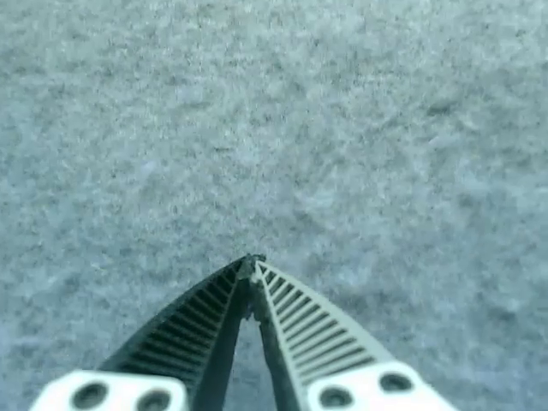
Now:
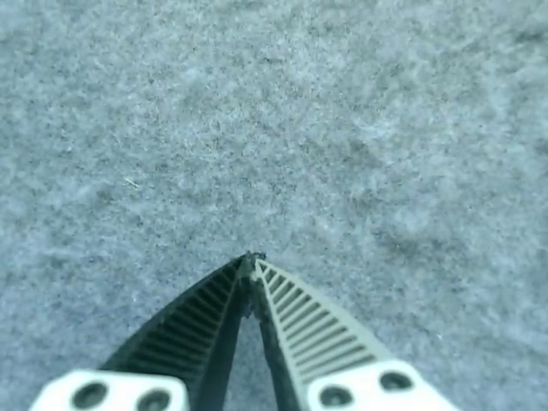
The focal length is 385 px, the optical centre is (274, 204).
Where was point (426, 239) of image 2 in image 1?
[374, 293]
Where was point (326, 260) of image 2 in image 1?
hidden
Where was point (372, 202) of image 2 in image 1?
[321, 264]
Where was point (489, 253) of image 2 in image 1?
[432, 300]
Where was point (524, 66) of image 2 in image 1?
[437, 134]
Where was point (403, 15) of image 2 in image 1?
[331, 104]
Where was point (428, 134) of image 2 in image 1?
[363, 199]
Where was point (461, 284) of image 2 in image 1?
[411, 332]
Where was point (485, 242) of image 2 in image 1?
[427, 290]
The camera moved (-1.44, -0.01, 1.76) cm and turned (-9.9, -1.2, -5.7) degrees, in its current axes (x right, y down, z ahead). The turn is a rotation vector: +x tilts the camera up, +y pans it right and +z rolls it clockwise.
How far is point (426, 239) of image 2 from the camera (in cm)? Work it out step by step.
In image 1: (374, 293)
Lens distortion: small
Without the rotation = (374, 293) rotated by (9.9, 1.2, 5.7) degrees = (374, 235)
Parallax in x = 374 - 426 = -52 px
Pixels from centre = 374 - 274 = 100 px
Depth = (focal length · move right - pixels from centre · move ahead) / parallax = (385 · (-1.44) - 100 · 1.76) / (-52) = (-554.4 - 176) / (-52) = -730.4 / (-52) = 14.0 cm
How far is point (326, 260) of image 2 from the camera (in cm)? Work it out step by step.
In image 1: hidden, so can't triangulate
Depth by eye ≈ 13.9 cm
